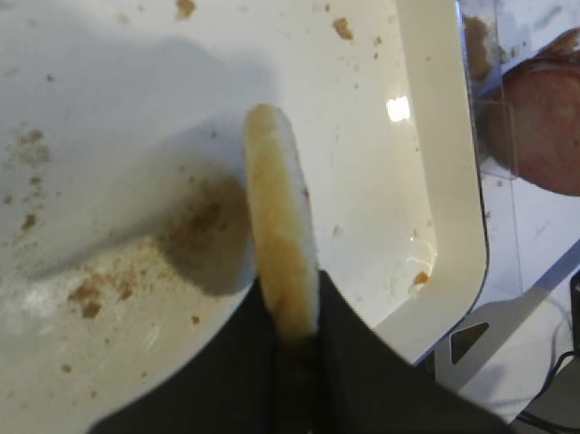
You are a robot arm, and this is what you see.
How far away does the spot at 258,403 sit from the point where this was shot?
6 cm.
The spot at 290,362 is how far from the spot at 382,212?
14 cm.
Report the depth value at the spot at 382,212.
22 cm.
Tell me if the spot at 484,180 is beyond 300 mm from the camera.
No.
